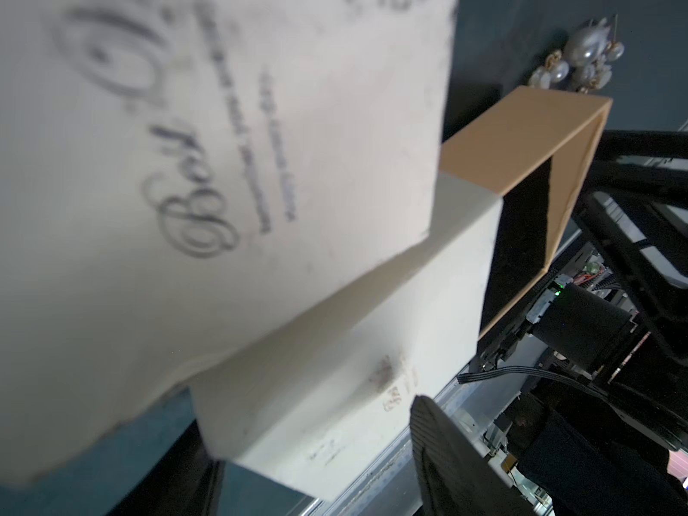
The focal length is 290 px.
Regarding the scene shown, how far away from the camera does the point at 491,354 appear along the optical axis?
0.293m

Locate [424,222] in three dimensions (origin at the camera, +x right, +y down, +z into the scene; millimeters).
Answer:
(17, -7, 65)

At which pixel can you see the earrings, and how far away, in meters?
[576,58], 0.125 meters

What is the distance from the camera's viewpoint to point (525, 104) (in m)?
0.107

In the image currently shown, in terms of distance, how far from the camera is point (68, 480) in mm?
86

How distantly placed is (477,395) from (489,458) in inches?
23.79

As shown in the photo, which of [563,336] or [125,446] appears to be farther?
[563,336]

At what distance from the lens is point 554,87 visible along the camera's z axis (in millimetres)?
134

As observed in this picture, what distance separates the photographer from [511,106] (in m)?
0.107

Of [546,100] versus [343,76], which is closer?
[343,76]

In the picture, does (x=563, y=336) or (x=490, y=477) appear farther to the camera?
(x=563, y=336)

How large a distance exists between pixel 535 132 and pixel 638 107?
0.179 metres

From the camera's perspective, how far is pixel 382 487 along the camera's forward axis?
12.37 inches

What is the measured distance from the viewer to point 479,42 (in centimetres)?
9.2

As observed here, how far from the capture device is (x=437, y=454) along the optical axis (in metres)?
0.081

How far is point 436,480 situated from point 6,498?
124 millimetres

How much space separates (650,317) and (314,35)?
0.176 metres

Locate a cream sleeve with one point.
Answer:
(361, 339)

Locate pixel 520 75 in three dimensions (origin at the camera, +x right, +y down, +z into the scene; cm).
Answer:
(6.7, -6.6, 11.5)
